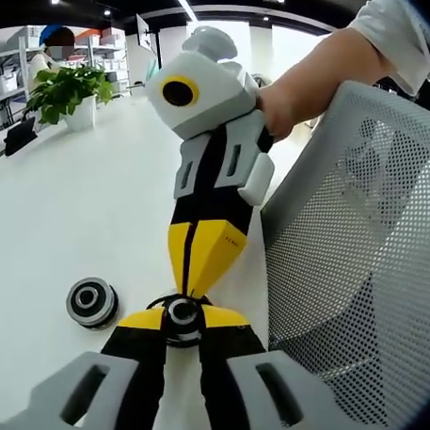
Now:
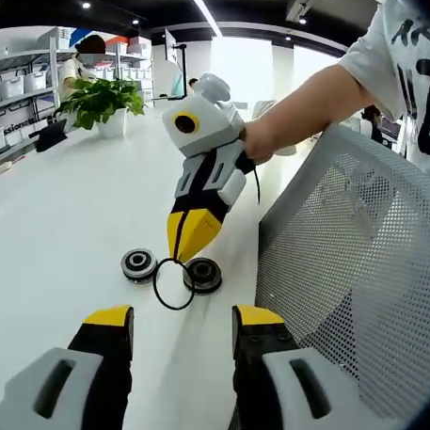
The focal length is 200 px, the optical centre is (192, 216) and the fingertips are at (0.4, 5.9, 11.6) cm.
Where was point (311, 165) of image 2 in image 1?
[323, 140]
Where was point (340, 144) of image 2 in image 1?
[361, 108]
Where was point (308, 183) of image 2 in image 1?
[322, 161]
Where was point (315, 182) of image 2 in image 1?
[334, 160]
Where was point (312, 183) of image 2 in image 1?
[330, 163]
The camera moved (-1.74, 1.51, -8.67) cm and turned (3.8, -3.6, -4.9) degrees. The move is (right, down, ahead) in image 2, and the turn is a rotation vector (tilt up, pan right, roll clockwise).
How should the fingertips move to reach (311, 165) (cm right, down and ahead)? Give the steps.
Same point in image 1: (323, 140)
Lens distortion: too large to triangulate
Depth ≈ 24.0 cm
Right of the camera ≈ 17.0 cm
Down from the camera ≈ -7.3 cm
Offset = (right, down, depth) − fingertips = (17.0, -7.3, 24.0) − (0.4, 5.9, 11.6) = (16.6, -13.2, 12.4) cm
Is that point where the fingertips would close? no
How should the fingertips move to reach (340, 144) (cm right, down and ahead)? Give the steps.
Same point in image 1: (361, 108)
Lens distortion: too large to triangulate
Depth ≈ 19.3 cm
Right of the camera ≈ 19.1 cm
Down from the camera ≈ -9.3 cm
Offset = (right, down, depth) − fingertips = (19.1, -9.3, 19.3) − (0.4, 5.9, 11.6) = (18.7, -15.2, 7.7) cm
Is that point where the fingertips would close? no
